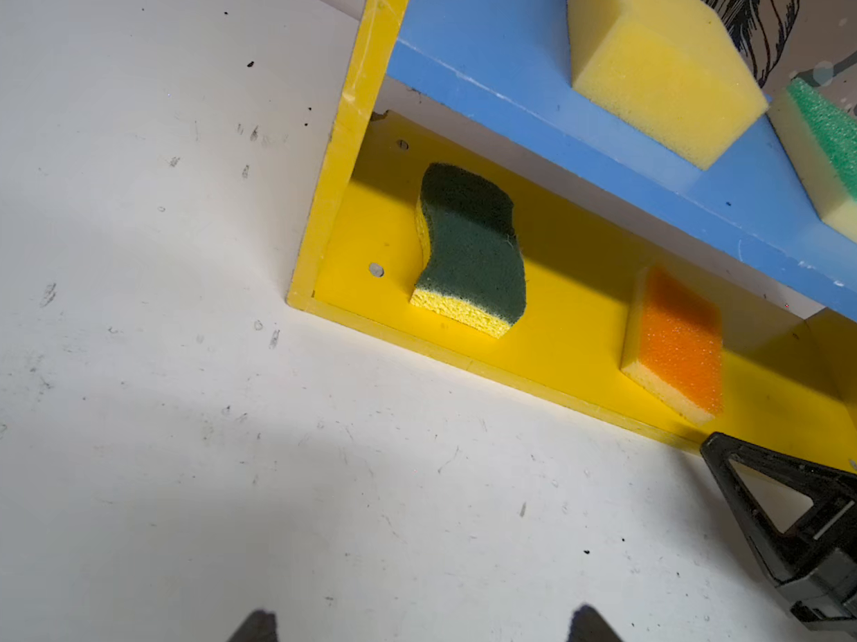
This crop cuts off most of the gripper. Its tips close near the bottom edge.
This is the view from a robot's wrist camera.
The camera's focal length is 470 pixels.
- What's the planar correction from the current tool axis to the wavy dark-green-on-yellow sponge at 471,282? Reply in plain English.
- You point straight at the wavy dark-green-on-yellow sponge at 471,282 after moving 33mm to the right and 4mm up.
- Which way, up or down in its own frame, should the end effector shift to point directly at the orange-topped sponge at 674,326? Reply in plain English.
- In the end effector's frame, the vertical direction toward the orange-topped sponge at 674,326 is down.
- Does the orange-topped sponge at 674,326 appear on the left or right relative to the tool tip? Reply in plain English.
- The lateral correction needed for the orange-topped sponge at 674,326 is to the right.
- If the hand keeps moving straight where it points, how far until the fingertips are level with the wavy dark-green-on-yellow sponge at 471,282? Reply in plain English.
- The forward distance from the fingertips along the tool axis to the wavy dark-green-on-yellow sponge at 471,282 is 202mm.
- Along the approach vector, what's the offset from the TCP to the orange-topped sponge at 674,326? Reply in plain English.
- Projected onto the approach axis, the distance from the fingertips to the orange-topped sponge at 674,326 comes to 260mm.
